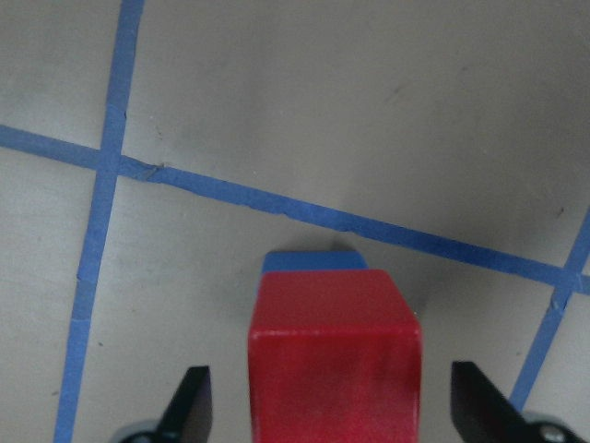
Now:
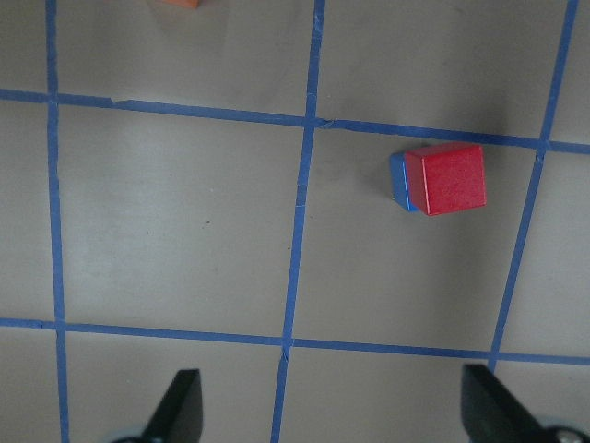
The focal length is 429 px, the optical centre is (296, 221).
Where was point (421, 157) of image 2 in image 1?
[258, 325]
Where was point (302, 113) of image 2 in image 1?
[93, 143]
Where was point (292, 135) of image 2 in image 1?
[71, 179]
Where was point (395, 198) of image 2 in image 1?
hidden
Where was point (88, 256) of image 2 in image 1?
out of view
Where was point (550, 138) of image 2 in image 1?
[585, 272]
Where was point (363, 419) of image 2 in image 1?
out of view
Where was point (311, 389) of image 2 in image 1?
out of view
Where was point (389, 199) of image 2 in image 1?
hidden
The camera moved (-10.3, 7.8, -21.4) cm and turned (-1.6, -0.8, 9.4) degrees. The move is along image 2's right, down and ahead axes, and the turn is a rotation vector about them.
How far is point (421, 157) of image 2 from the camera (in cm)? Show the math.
In image 1: (258, 325)
Lens distortion: small
Corrected for the turn = (258, 325) rotated by (1.6, 0.8, -9.4) degrees = (281, 317)
Disparity in y = 317 − 157 = 160 px
Pixels from centre = 317 − 221 = 96 px
Depth = (focal length × move down − pixels from centre × move ahead) ÷ disparity = (429 × 7.8 − 96 × (-21.4)) ÷ 160 = (3346.2 − (-2054.4)) ÷ 160 = 5400.6 ÷ 160 = 33.8 cm
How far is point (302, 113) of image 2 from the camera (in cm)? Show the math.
In image 1: (93, 143)
Lens distortion: small
Corrected for the turn = (93, 143) rotated by (1.6, 0.8, -9.4) degrees = (88, 165)
Disparity in x = 88 − 302 = -214 px
Pixels from centre = 88 − 296 = -208 px
Depth = (focal length × move right − pixels from centre × move ahead) ÷ disparity = (429 × (-10.3) − (-208) × (-21.4)) ÷ (-214) = (-4418.7 − 4451.2) ÷ (-214) = -8869.9 ÷ (-214) = 41.4 cm
